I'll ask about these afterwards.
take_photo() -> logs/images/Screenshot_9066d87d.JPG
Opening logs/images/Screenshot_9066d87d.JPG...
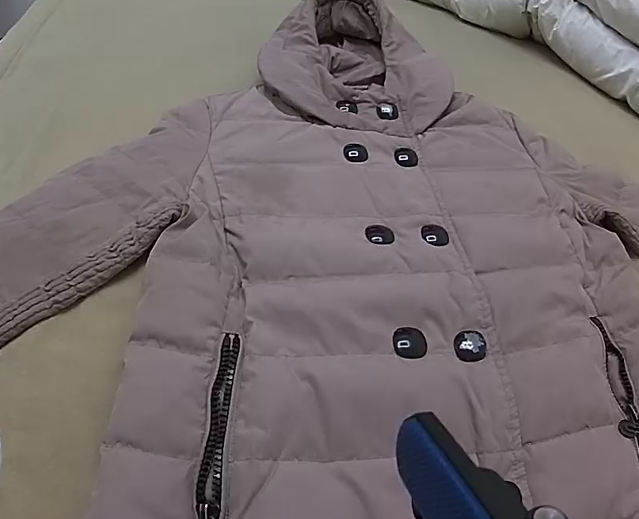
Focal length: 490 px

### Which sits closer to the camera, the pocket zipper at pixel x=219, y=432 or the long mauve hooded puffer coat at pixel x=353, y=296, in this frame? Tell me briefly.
The pocket zipper sits closer.

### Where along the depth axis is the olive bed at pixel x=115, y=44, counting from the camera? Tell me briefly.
82.2 centimetres.

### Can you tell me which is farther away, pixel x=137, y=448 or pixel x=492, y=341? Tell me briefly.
It would be pixel x=492, y=341.

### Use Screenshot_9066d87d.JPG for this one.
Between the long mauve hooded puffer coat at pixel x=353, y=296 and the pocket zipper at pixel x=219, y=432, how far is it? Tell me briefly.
Straight line: 13.5 centimetres.

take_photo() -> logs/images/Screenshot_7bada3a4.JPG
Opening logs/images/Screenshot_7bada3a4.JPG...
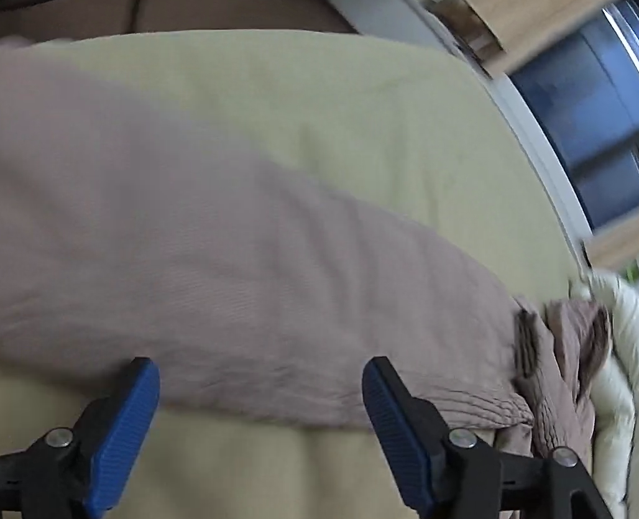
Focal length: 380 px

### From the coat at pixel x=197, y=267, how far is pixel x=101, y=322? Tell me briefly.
Just about 4.7 centimetres.

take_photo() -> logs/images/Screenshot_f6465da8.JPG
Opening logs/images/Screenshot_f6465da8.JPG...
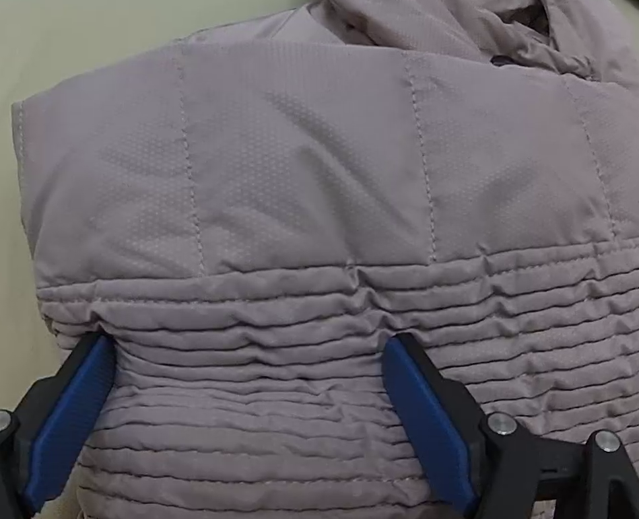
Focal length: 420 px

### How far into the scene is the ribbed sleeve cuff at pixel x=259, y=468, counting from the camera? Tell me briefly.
The ribbed sleeve cuff at pixel x=259, y=468 sits about 9.3 centimetres away.

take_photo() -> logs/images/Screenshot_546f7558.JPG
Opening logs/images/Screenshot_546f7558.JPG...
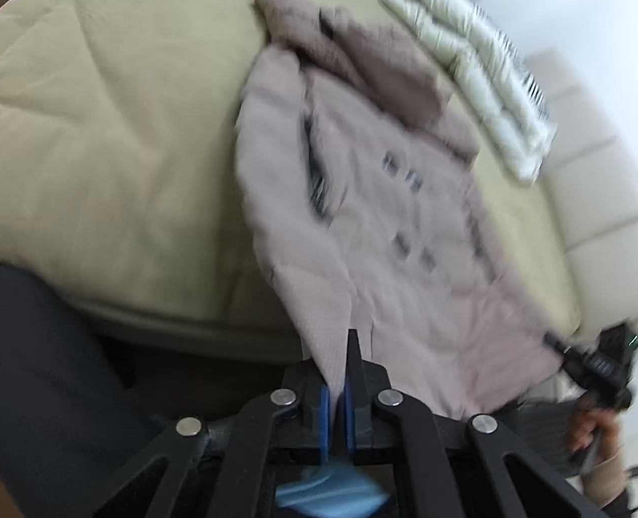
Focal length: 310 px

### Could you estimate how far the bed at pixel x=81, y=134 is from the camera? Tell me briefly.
Depth: 18.1 centimetres.

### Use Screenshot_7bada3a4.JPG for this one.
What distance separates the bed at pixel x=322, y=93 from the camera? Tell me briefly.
Depth: 34.4 centimetres.

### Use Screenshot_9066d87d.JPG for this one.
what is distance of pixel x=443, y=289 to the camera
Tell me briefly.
Its depth is about 37.3 centimetres.

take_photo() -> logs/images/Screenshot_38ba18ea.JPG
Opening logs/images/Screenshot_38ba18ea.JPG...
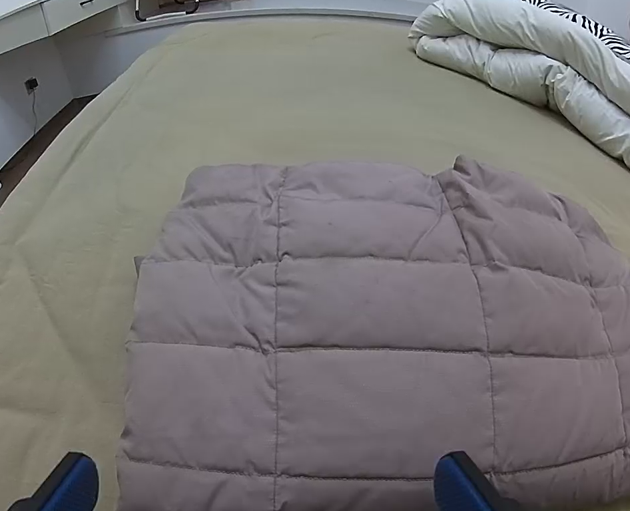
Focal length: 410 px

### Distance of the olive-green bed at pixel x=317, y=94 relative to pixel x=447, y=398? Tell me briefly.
About 73.2 centimetres, straight-line.

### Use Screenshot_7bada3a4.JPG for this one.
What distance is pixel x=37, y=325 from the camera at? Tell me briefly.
It's 9.9 centimetres away.

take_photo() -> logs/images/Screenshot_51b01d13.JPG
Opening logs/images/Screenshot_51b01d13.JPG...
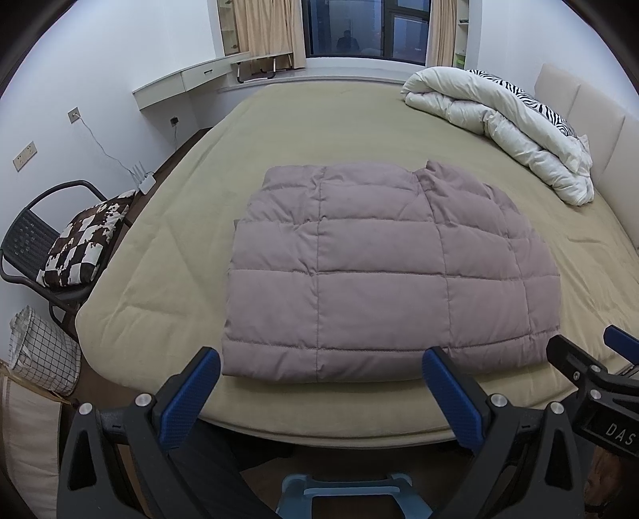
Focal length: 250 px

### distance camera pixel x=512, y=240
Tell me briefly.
Around 27.9 centimetres.

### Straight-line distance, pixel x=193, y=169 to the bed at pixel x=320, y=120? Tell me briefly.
That's roughly 47.8 centimetres.

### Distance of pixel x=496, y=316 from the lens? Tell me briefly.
Pixel x=496, y=316 sits about 22.4 centimetres away.

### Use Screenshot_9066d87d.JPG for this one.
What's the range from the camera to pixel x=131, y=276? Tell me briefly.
Roughly 37.1 centimetres.

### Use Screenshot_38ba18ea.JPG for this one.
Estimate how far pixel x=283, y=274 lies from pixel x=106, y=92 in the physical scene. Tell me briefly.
My estimate is 89.9 centimetres.

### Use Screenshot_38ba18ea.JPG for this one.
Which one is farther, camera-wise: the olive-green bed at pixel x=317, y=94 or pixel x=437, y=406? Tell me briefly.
The olive-green bed at pixel x=317, y=94 is more distant.

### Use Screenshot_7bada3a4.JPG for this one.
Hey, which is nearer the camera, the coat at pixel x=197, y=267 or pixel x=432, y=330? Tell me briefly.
The nearer one is the coat at pixel x=197, y=267.

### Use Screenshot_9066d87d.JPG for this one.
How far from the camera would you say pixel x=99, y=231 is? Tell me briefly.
38.9 centimetres from the camera.

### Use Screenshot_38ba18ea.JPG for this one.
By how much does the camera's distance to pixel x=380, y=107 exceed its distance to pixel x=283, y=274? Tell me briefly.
48.1 centimetres farther.

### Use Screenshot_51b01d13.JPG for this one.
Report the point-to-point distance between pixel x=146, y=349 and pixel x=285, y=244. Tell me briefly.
Close to 25.9 centimetres.

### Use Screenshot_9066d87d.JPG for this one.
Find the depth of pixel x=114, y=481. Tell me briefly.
24.8 centimetres from the camera.

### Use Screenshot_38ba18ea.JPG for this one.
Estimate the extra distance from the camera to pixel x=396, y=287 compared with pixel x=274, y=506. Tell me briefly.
Roughly 6.9 centimetres farther from the camera.

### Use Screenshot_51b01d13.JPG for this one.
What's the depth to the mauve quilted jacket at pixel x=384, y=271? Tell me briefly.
25.5 centimetres.

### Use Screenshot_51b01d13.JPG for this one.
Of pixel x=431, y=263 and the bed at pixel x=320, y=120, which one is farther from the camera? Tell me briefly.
The farther one is the bed at pixel x=320, y=120.

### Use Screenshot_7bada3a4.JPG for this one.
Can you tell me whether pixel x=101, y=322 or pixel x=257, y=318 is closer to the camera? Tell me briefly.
Pixel x=101, y=322.

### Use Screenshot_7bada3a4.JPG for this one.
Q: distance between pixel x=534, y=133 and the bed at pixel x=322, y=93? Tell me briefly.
It's about 287.0 centimetres.

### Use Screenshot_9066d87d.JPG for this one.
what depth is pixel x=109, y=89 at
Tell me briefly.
The depth is 69.5 centimetres.

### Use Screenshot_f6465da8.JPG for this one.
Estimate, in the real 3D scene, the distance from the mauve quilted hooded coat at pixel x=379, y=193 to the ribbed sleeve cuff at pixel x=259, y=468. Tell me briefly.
Approximately 8.2 centimetres.

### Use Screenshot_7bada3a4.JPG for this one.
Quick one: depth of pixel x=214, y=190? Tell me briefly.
Roughly 16.9 centimetres.

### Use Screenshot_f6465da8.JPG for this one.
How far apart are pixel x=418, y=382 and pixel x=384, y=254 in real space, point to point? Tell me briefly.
Just about 3.9 centimetres.

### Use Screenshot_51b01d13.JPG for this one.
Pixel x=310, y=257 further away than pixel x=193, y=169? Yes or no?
No

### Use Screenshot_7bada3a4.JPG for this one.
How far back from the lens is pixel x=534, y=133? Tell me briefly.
Pixel x=534, y=133 sits about 252.0 centimetres away.

